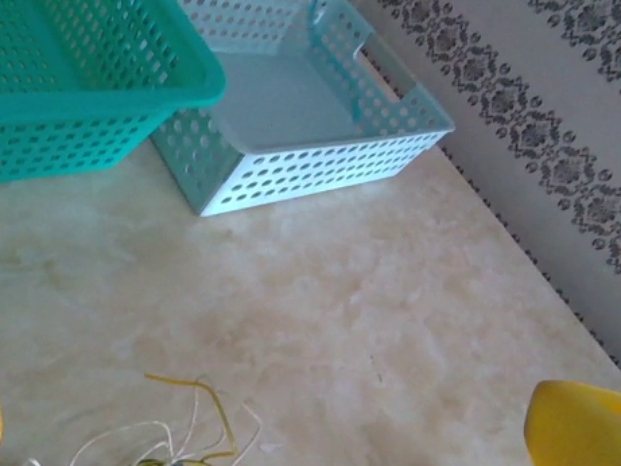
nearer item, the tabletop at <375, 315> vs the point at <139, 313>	The point at <139, 313>
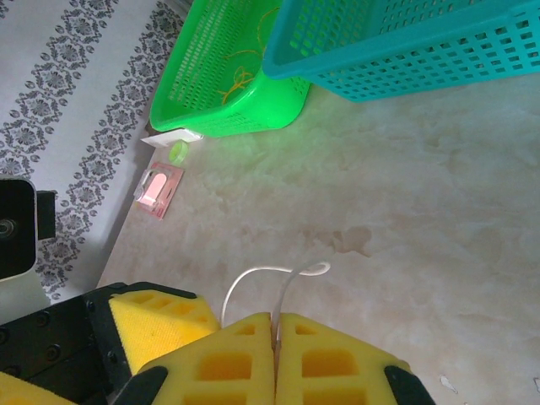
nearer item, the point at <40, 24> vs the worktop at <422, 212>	The worktop at <422, 212>
